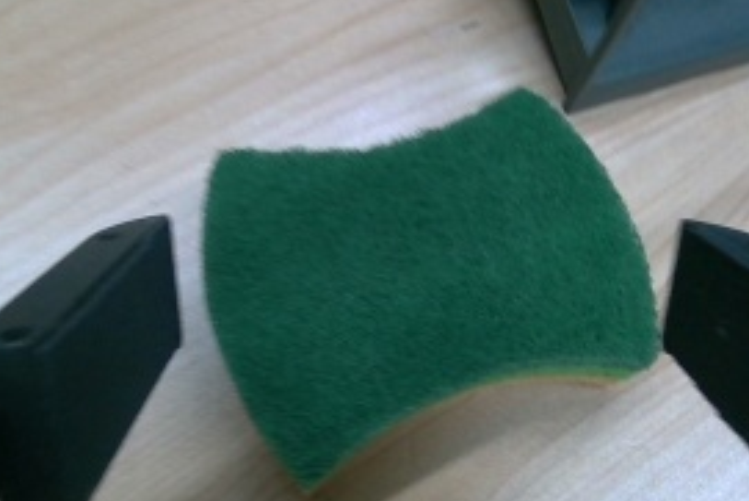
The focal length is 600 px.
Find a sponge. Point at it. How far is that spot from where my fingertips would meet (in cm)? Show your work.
Where the fingertips would meet: at (416, 253), depth ≈ 11.4 cm
Sponge: at (427, 269), depth ≈ 13.3 cm
Forward = object depth - fingertip depth = 13.3 - 11.4 = 1.9 cm
Right of the fingertips ≈ 0.4 cm
Down from the fingertips ≈ 0.5 cm
Total distance = sqrt(forward^2 + right^2 + down^2) = sqrt(1.9^2 + 0.4^2 + 0.5^2) = 2.0 cm
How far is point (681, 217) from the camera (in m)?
0.180
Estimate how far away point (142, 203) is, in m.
0.163
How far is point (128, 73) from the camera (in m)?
0.180
